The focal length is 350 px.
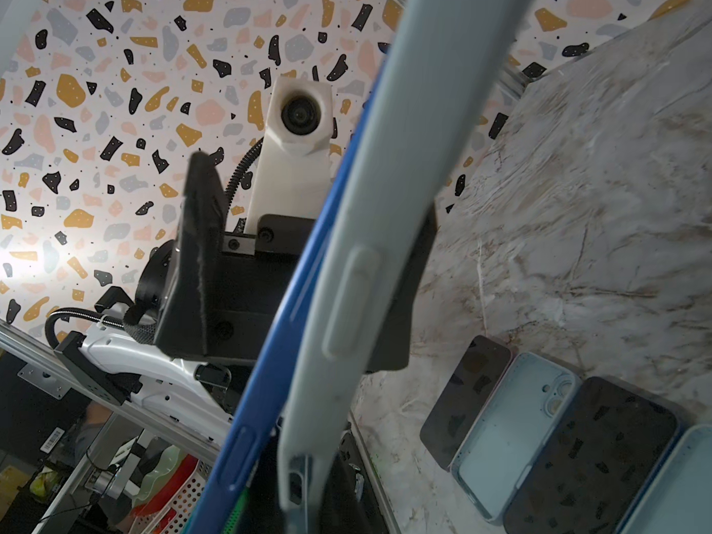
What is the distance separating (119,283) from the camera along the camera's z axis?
0.691 meters

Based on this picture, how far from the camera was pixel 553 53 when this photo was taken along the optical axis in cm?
71.6

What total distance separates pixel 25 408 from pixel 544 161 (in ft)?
3.745

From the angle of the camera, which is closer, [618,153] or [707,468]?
[707,468]

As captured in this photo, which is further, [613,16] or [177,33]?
[177,33]

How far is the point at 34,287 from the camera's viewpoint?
0.645m

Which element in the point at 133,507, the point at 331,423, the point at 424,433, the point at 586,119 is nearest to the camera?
the point at 331,423

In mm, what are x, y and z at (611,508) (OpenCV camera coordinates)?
(173, 156, 277)

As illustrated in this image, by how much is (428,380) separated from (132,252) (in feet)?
2.108

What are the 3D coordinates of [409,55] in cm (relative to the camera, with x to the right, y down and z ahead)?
(0.6, -2.2, 3.9)

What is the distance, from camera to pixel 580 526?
0.285 m

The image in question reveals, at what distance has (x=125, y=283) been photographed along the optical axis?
694mm

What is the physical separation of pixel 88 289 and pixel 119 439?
37.1cm

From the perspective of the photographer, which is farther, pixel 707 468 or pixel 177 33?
pixel 177 33

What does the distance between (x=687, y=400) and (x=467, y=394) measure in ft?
0.625

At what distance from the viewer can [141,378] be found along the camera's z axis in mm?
401

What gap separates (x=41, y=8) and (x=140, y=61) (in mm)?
223

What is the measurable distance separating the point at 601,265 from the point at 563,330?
0.239 ft

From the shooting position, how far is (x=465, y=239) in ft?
2.126

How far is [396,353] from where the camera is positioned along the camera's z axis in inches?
5.54

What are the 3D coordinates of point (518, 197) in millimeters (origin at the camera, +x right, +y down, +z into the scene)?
(246, -103, 585)

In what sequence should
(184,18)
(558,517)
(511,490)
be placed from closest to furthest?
1. (558,517)
2. (511,490)
3. (184,18)

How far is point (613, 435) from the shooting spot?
0.983 feet
